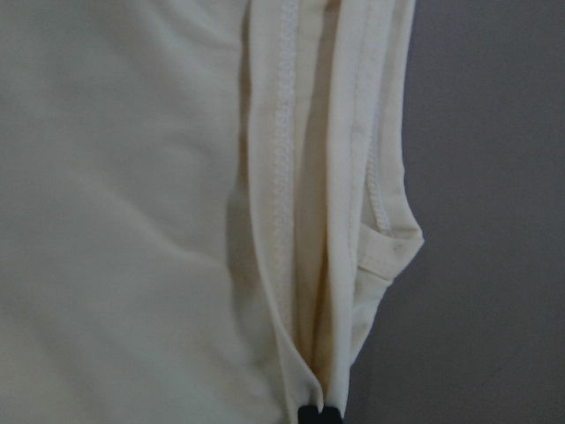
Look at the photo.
Question: I want to know how far the point at (129, 312) is from the camera. (Unit: meters) Just the number.
Answer: 0.139

Question: In this picture, how far from the camera is the point at (385, 19)? (Unit: meters) Just the number.
Answer: 0.169

Question: For the point at (483, 324) and the point at (208, 315), which is farther from the camera?
Answer: point at (483, 324)

Question: In this picture, how far from the camera is the point at (128, 408)? (Unit: meters) Just the number.
Answer: 0.139

Question: Estimate the camera's range to the point at (281, 45). (Unit: meters) Just the number.
Answer: 0.153

Question: Give me the range from the camera to the point at (411, 264). (Unit: meters) Just the number.
Answer: 0.176

Question: How far is the point at (128, 408) from the point at (129, 312)? (Unit: meters) Just the number.
Answer: 0.033

